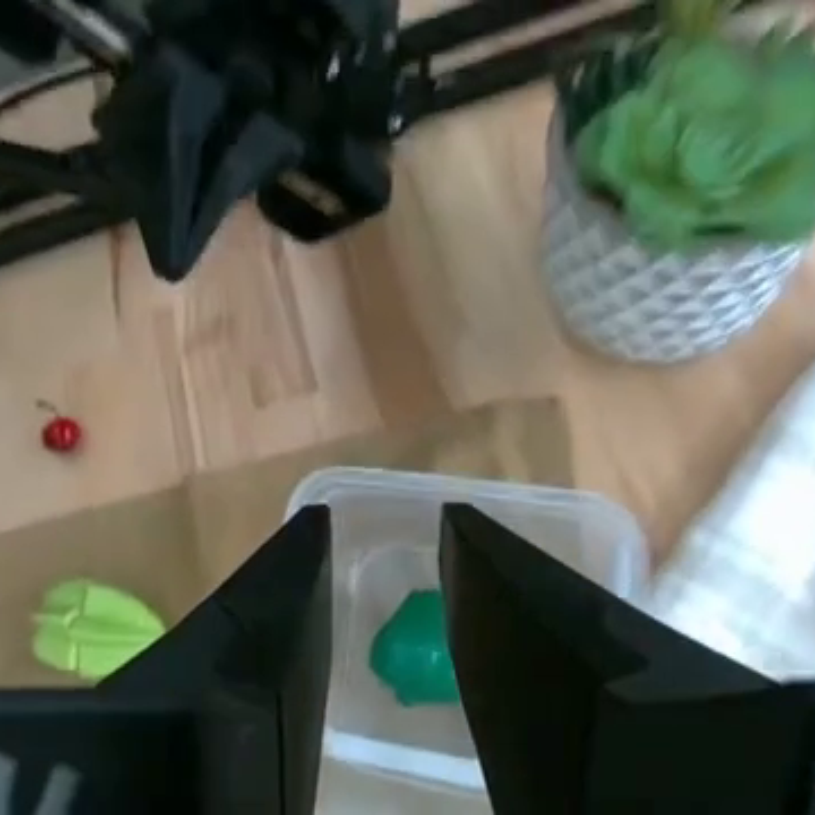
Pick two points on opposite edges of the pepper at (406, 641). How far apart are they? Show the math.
Actual size ≈ 5.1 cm
Opposite edges: (400, 601), (418, 706)
Size in the image = √((418 - 400)² + (706 - 601)²) = 107 px
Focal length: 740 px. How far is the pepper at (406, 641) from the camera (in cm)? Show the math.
Distance from the camera = focal length · actual size / size in the image = 740 · 5.1 / 107 = 35.3 cm
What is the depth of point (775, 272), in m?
0.336
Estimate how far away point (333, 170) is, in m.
0.332
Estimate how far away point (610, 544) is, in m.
0.336
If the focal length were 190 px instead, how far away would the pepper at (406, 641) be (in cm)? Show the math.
Distance from the camera = focal length · actual size / size in the image = 190 · 5.1 / 107 = 9.1 cm
